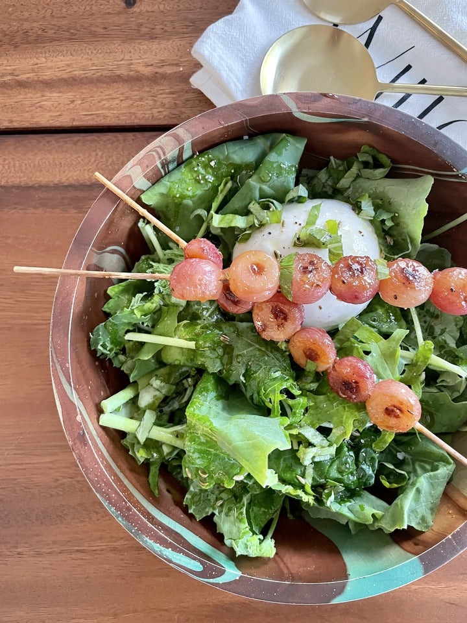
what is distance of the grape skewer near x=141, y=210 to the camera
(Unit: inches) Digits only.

13.2

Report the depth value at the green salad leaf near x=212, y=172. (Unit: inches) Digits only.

14.5

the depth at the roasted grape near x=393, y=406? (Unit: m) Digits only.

0.325

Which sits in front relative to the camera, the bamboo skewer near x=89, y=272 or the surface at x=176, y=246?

bamboo skewer near x=89, y=272

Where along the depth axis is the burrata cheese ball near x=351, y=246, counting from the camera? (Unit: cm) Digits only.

36.5

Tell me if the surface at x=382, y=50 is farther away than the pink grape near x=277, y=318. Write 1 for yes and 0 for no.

1

